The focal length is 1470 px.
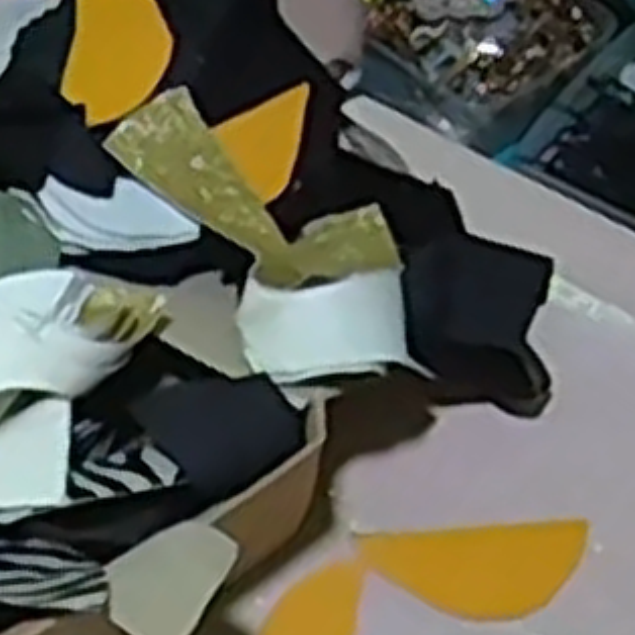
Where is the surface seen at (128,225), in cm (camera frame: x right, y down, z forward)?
(-8.9, -4.3, 68.8)

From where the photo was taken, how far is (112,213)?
685 millimetres

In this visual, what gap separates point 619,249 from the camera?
79.7 cm

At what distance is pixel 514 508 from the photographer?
0.71m

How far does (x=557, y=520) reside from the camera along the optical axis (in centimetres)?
71.1

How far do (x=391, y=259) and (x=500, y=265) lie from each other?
0.08 metres

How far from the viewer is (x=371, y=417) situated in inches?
28.86

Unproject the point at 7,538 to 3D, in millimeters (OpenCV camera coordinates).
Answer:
(-120, 85, 569)

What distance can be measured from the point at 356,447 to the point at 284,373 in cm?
12.9

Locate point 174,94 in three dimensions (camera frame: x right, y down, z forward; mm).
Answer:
(-69, -108, 706)

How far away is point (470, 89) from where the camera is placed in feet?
3.33

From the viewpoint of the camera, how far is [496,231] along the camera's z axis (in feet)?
2.58

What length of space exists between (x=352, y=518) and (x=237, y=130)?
0.19 m

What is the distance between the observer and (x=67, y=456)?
1.929 ft

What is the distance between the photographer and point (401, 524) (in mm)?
700
